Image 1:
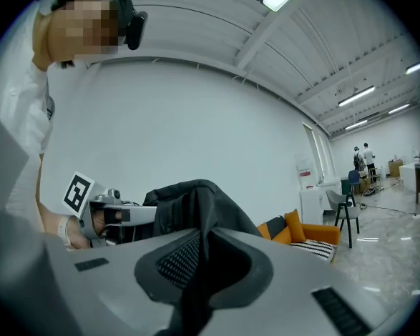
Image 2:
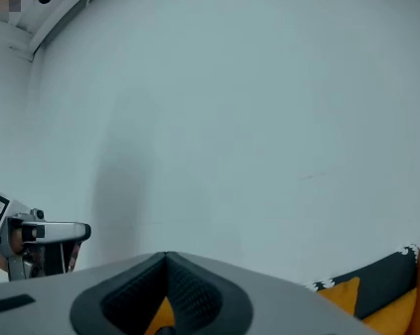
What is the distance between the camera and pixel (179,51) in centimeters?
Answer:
49.7 centimetres from the camera.
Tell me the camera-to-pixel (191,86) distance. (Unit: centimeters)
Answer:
About 48.8 centimetres.
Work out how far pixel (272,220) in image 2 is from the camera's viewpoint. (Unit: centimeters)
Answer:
Roughly 44.4 centimetres from the viewpoint.
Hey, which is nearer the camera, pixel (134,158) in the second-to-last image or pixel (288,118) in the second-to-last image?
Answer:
Pixel (134,158) in the second-to-last image.
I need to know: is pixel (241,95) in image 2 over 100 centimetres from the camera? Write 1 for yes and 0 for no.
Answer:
0
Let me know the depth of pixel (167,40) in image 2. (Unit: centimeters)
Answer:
Looks like 50.6 centimetres.
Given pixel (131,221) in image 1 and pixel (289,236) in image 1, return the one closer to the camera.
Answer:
That's pixel (131,221) in image 1.
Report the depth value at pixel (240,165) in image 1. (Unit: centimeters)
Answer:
It's roughly 103.0 centimetres from the lens.
